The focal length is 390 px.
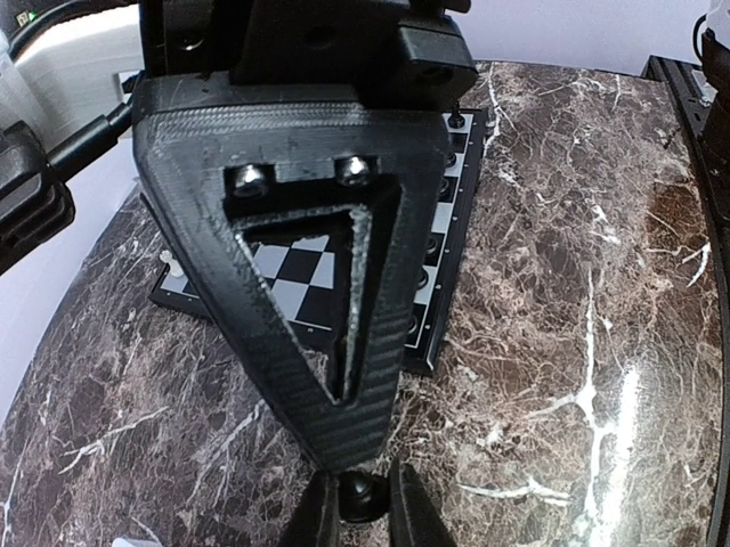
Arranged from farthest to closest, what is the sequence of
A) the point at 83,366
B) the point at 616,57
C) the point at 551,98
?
the point at 616,57
the point at 551,98
the point at 83,366

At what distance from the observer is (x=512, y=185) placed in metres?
0.327

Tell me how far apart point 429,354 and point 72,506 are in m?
0.367

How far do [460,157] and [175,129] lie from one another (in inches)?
12.34

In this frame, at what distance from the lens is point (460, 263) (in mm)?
299

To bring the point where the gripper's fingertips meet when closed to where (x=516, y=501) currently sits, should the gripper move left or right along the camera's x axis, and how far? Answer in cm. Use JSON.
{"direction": "right", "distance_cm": 9.6}

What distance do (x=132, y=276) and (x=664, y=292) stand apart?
1.708ft

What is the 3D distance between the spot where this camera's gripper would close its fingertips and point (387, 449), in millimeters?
160

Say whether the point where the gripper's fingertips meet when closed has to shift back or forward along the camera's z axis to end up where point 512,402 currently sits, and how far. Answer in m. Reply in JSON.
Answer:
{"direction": "forward", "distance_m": 0.140}

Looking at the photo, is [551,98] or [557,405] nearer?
[557,405]

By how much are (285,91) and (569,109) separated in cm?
41.1

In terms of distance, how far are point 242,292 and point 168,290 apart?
0.320 m

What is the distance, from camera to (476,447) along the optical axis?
224mm

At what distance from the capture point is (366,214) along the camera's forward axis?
0.088m

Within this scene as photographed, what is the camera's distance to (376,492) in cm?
8.4

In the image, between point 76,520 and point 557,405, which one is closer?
point 557,405

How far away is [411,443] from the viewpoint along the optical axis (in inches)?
9.35

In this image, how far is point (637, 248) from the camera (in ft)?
0.851

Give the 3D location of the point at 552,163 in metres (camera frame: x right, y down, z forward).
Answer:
(0.186, -0.105, 0.328)

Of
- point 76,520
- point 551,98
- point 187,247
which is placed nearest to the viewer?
point 187,247

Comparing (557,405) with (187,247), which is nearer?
(187,247)

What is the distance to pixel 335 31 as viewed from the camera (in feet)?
0.200

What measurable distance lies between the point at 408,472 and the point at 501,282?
224mm

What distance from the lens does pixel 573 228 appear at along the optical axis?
0.942 feet

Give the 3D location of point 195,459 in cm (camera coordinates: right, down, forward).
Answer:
(-12.6, 14.5, 26.7)

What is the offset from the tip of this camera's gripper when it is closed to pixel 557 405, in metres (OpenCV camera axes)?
(0.129, 0.031, 0.130)

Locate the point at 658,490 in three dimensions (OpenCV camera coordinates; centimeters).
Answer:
(19.2, 13.6, 16.9)
